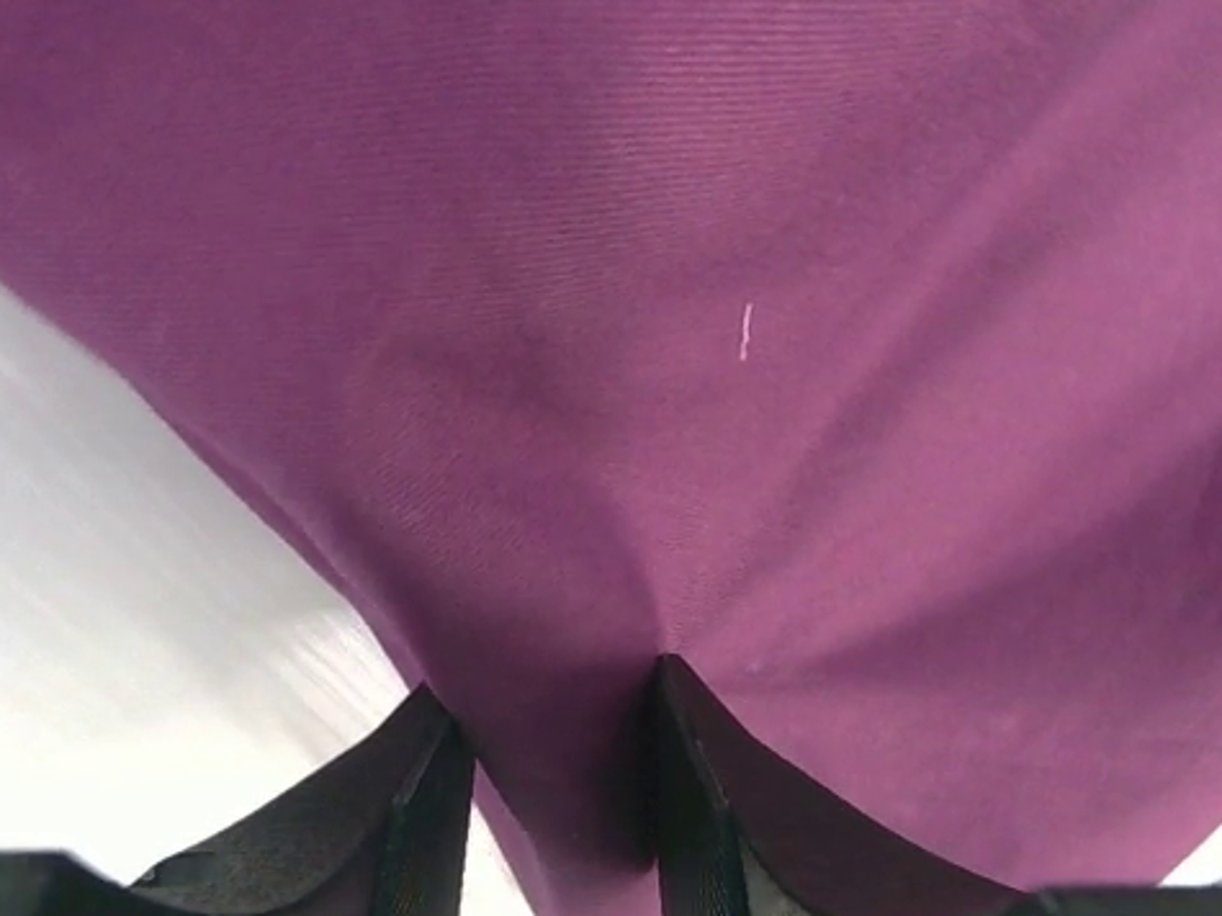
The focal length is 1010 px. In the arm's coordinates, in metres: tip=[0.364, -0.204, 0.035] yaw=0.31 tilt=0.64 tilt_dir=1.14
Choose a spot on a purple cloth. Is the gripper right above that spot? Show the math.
Purple cloth: pixel (852, 317)
Where the gripper would land: (562, 688)
Error right in the image ≈ 0.040 m
Error up in the image ≈ 0.052 m
Image right, in the arm's axes = (cos(yaw), sin(yaw)) = (cos(0.31), sin(0.31)) = (0.952, 0.305)
Image up, in the arm's axes = (-sin(yaw), cos(yaw)) = (-0.305, 0.952)
Move = error right × image right + error up × image up = 0.040 × (0.952, 0.305) + 0.052 × (-0.305, 0.952) = (0.022, 0.062) m
Goal = tip + move = (0.364, -0.204) + (0.022, 0.062) = (0.386, -0.142) m
Distance to move = √(0.022² + 0.062²) = 0.066 m
Lined up (within 0.02 m)? 0.066 ≥ 0.02, so no
